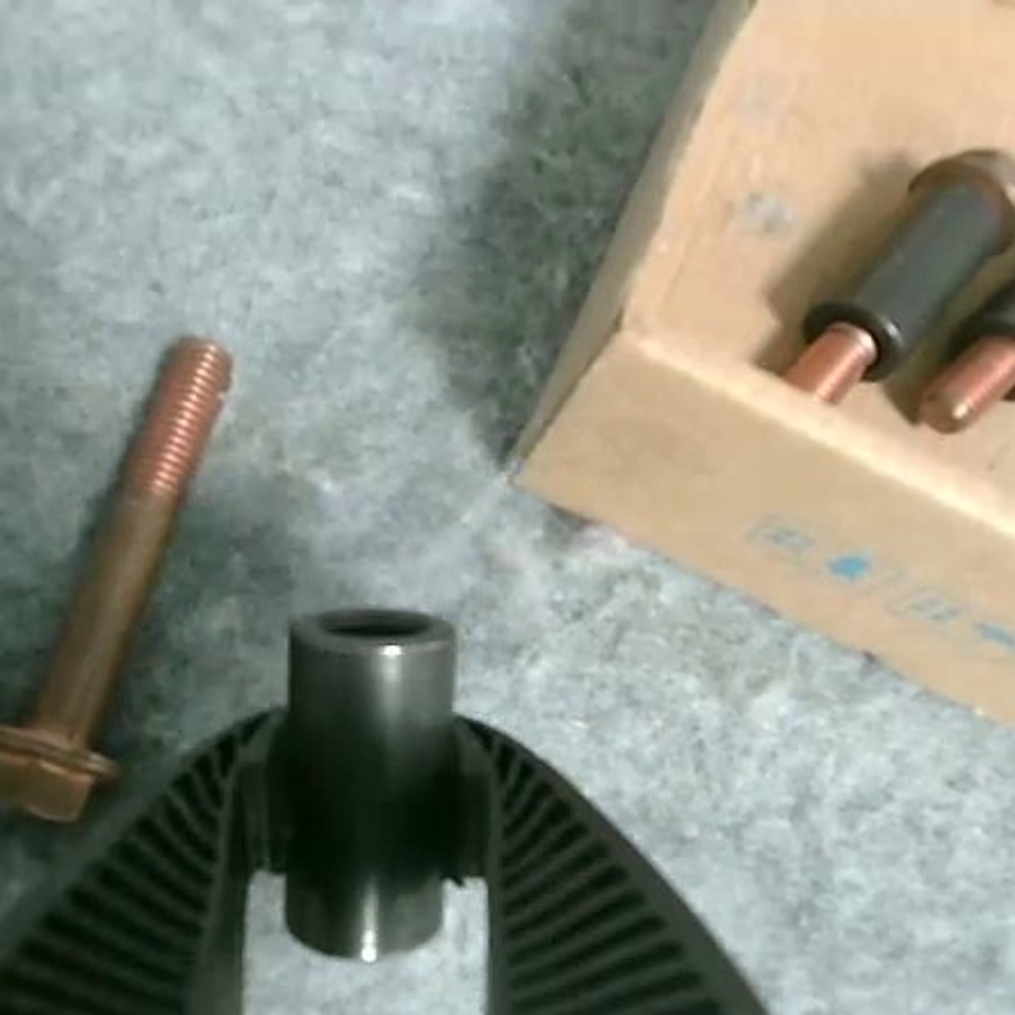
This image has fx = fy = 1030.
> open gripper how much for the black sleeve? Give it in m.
0.023
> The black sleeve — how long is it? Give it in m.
0.039
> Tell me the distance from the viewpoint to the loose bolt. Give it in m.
0.145
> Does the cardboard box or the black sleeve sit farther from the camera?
cardboard box
